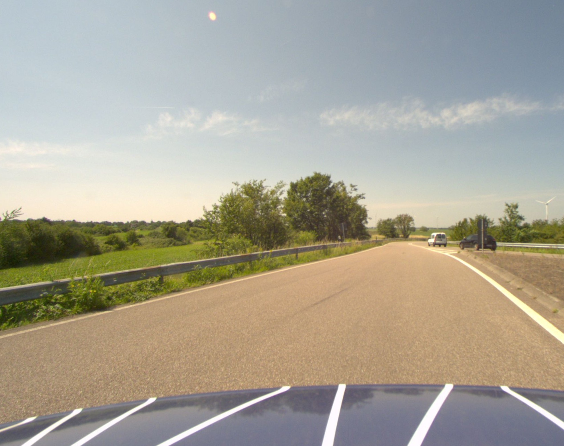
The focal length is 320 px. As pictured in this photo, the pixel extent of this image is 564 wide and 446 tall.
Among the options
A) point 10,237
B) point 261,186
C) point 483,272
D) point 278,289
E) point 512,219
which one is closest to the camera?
point 278,289

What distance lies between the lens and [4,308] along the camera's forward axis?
6583 millimetres

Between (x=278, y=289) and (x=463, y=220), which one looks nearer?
(x=278, y=289)

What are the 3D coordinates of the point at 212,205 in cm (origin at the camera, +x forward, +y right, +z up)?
(2361, -451, 123)

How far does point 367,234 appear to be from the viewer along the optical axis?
5755cm

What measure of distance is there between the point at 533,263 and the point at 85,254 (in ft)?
261

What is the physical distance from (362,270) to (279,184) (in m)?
15.4

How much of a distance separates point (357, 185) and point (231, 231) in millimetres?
21971

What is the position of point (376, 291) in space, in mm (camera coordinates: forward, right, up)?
(7772, 2474, -1734)

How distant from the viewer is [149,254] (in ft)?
235

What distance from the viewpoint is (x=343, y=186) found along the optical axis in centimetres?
3869

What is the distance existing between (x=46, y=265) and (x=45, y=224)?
441 inches

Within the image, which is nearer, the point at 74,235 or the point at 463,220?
the point at 463,220

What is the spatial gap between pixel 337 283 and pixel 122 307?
17.2ft

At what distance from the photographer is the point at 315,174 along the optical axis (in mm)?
34977

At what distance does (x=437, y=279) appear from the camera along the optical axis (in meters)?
8.92

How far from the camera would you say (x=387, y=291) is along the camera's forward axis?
25.2 feet

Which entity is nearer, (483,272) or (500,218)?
(483,272)

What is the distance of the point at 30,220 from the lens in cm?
6090

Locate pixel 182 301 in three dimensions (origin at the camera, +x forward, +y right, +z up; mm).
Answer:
(8105, -2240, -1857)

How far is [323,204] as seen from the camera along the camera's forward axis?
33.3m

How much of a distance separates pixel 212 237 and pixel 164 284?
1201 cm

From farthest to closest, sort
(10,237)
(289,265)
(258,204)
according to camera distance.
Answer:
(10,237) → (258,204) → (289,265)
